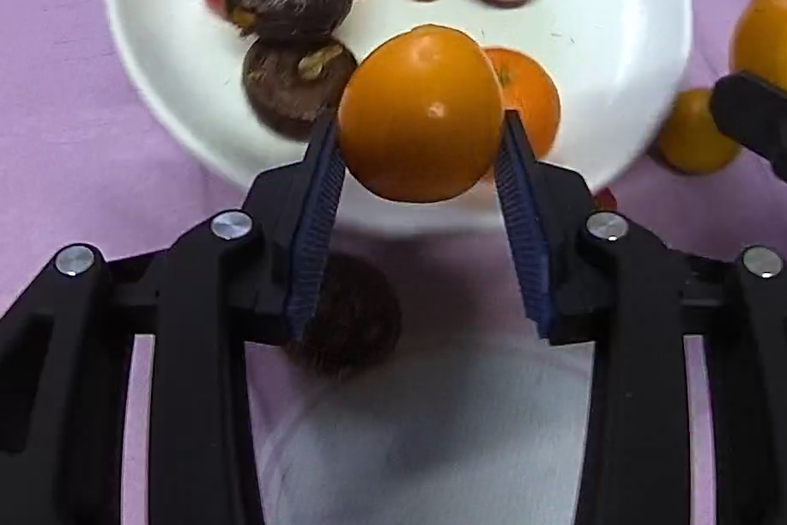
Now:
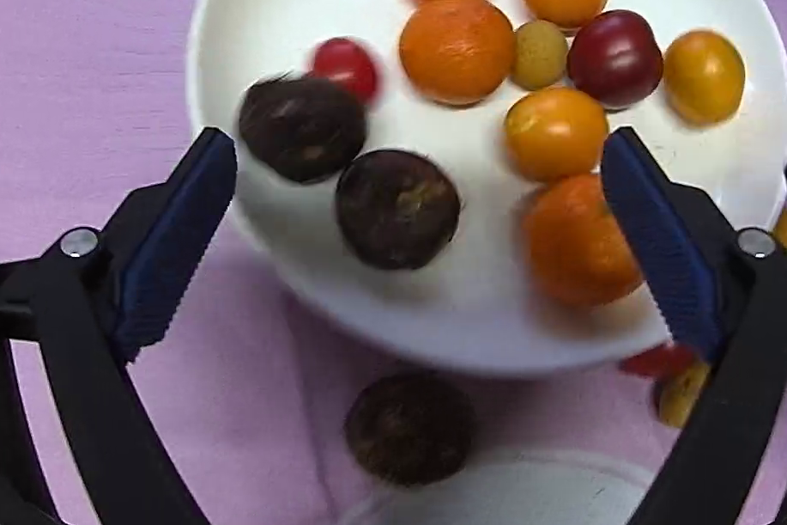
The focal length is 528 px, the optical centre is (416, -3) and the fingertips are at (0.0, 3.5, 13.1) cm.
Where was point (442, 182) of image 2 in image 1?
[338, 46]
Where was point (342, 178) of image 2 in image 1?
[247, 55]
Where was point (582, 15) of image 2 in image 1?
out of view
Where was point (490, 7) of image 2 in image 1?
out of view
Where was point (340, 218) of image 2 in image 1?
[247, 89]
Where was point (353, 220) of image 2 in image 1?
[259, 88]
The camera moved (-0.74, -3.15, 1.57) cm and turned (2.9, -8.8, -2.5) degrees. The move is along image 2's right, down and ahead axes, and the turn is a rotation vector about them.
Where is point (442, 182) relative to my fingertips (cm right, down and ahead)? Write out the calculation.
In image 1: (338, 46)
Lens distortion: small
With the camera's turn undone = (338, 46) rotated by (-2.9, 8.8, 2.5) degrees = (417, 71)
Parallax in y = 71 - 182 = -111 px
Pixels from centre = 71 - (-3) = 74 px
Depth = (focal length * move down - pixels from centre * move ahead) / parallax = (528 * (-3.15) - 74 * 1.57) / (-111) = (-1663.2 - 116.18) / (-111) = -1779.38 / (-111) = 16.0 cm
Right of the camera ~ 0.8 cm
Down from the camera ~ 5.8 cm
From the fingertips = (right, down, depth) - fingertips = (0.8, 5.8, 16.0) - (0.0, 3.5, 13.1) = (0.8, 2.3, 2.9) cm
Between the fingers? no
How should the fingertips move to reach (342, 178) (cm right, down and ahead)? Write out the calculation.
In image 1: (247, 55)
Lens distortion: small
With the camera's turn undone = (247, 55) rotated by (-2.9, 8.8, 2.5) degrees = (329, 74)
Parallax in y = 74 - 178 = -104 px
Pixels from centre = 74 - (-3) = 77 px
Depth = (focal length * move down - pixels from centre * move ahead) / parallax = (528 * (-3.15) - 77 * 1.57) / (-104) = (-1663.2 - 120.89) / (-104) = -1784.09 / (-104) = 17.2 cm
Right of the camera ~ -2.5 cm
Down from the camera ~ 6.1 cm
From the fingertips = (right, down, depth) - fingertips = (-2.5, 6.1, 17.2) - (0.0, 3.5, 13.1) = (-2.5, 2.6, 4.1) cm
Between the fingers? no
